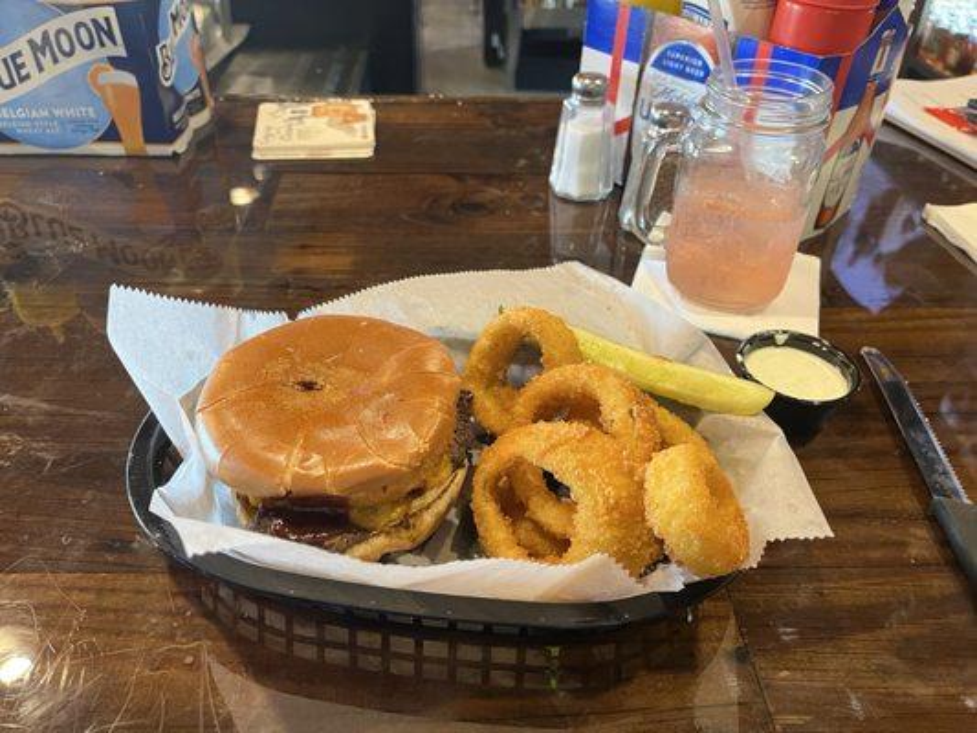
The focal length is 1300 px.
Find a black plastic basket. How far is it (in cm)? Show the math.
Position in the image: (380, 600)
Endpoints: (132, 512), (693, 605)
Span in the image = sqrt((693 - 132)^2 + (605 - 512)^2) = 569 px
True span ≈ 20.8 cm
Distance = focal length * true span / span in the image = 1300 * 20.8 / 569 = 47.5 cm
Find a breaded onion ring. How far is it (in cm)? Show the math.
Position in the image: (585, 484)
Endpoints: (481, 459), (658, 543)
Span in the image = sqrt((658 - 481)^2 + (543 - 459)^2) = 196 px
True span ≈ 7.6 cm
Distance = focal length * true span / span in the image = 1300 * 7.6 / 196 = 50.4 cm
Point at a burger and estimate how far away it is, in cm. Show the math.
Position in the image: (336, 433)
Endpoints: (200, 400), (464, 466)
Span in the image = sqrt((464 - 200)^2 + (466 - 400)^2) = 272 px
True span ≈ 10.8 cm
Distance = focal length * true span / span in the image = 1300 * 10.8 / 272 = 51.6 cm
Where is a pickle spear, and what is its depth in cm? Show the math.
Position in the image: (677, 378)
Endpoints: (580, 345), (768, 404)
Span in the image = sqrt((768 - 580)^2 + (404 - 345)^2) = 197 px
True span ≈ 8.5 cm
Distance = focal length * true span / span in the image = 1300 * 8.5 / 197 = 56.1 cm
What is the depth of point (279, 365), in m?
0.54
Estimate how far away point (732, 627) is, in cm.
50.9
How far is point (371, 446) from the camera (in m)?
0.51
